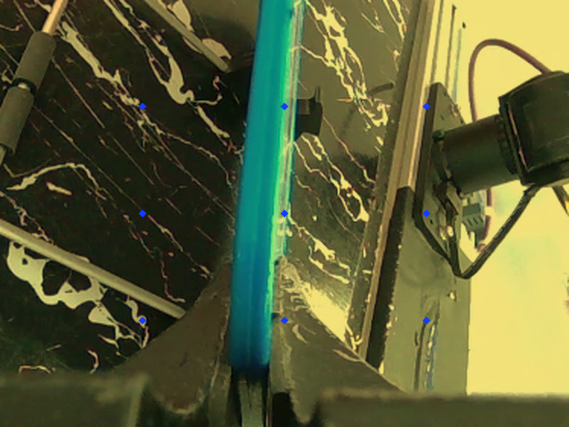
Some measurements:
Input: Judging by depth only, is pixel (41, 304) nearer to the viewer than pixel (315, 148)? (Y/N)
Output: Y.
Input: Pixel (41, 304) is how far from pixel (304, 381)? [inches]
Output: 6.6
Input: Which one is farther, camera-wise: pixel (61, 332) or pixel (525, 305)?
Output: pixel (525, 305)
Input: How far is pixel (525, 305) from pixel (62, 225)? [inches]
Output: 22.9
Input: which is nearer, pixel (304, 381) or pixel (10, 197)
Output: pixel (304, 381)
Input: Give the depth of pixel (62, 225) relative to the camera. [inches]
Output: 9.3
